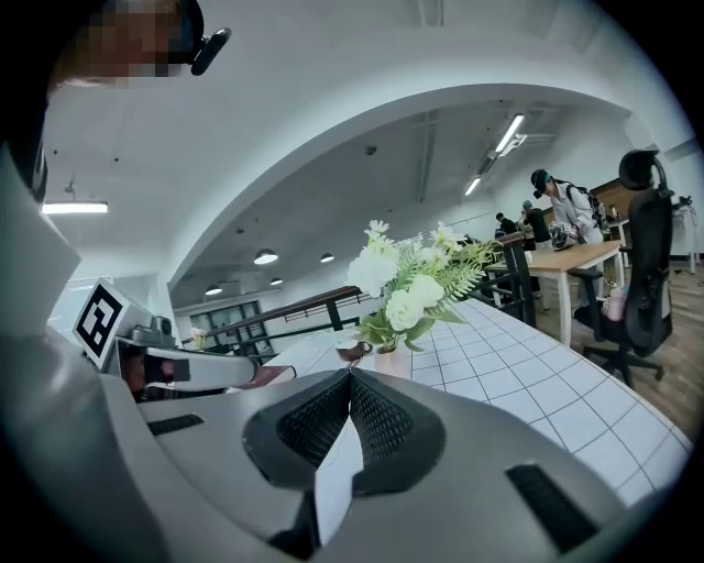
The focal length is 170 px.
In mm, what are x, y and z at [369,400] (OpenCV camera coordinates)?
(9, 61, 75)

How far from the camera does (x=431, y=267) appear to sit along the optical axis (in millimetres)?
176

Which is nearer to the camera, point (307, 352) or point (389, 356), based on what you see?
point (389, 356)

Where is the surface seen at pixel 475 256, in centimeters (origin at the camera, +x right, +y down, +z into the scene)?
(13.9, -2.9, 16.0)

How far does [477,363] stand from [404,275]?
29.0cm

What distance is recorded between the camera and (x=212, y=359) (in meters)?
0.11

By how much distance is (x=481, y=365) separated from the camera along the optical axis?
0.27 metres

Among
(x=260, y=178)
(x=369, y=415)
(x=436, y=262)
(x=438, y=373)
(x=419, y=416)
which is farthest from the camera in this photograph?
(x=260, y=178)

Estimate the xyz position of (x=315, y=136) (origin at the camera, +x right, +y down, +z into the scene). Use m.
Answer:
(-0.285, -1.121, 1.015)

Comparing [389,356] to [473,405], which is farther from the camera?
[389,356]

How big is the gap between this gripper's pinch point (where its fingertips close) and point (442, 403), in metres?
0.07

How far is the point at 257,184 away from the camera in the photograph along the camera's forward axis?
125.6cm

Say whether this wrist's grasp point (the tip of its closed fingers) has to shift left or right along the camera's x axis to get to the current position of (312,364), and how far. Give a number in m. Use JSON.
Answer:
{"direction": "left", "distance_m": 0.138}

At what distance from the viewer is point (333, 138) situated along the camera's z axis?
1065 mm

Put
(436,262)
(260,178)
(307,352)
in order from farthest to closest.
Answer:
(260,178) > (307,352) > (436,262)

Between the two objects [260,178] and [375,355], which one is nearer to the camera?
[375,355]

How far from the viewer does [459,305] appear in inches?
26.95

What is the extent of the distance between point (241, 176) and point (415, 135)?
3.13 m

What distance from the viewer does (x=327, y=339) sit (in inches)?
33.12

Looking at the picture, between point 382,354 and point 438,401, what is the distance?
18.5 cm

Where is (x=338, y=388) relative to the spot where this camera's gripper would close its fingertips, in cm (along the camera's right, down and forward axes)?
(-0.1, 0.7, -2.2)

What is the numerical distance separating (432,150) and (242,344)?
4752 mm

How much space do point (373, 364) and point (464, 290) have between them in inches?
14.32

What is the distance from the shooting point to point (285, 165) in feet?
3.88

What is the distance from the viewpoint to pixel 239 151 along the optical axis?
1.19 m

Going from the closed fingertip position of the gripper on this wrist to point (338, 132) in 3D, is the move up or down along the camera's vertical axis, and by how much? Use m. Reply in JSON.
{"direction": "up", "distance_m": 1.221}

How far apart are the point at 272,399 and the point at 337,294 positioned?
3.500 ft
